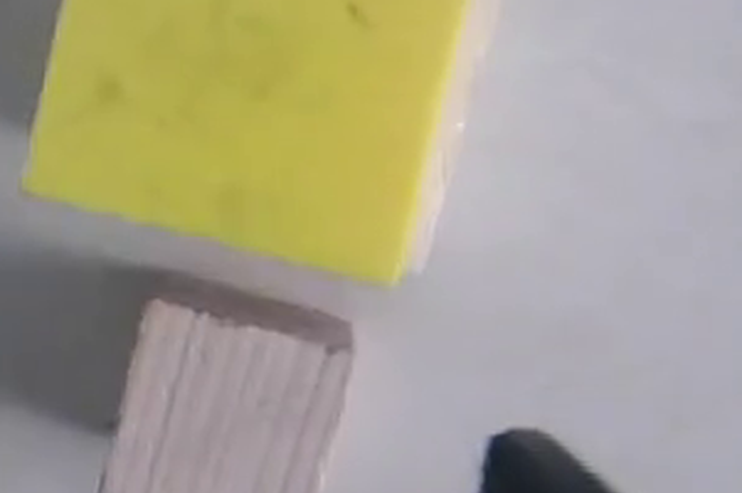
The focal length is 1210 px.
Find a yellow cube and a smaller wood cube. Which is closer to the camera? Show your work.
Yellow cube: pixel (255, 57), depth ≈ 18.4 cm
Smaller wood cube: pixel (237, 378), depth ≈ 27.3 cm
Compare the depths: 18.4 < 27.3
Answer: yellow cube
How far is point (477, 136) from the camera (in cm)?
31.4
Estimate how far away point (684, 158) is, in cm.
30.9
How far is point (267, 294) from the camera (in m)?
0.323
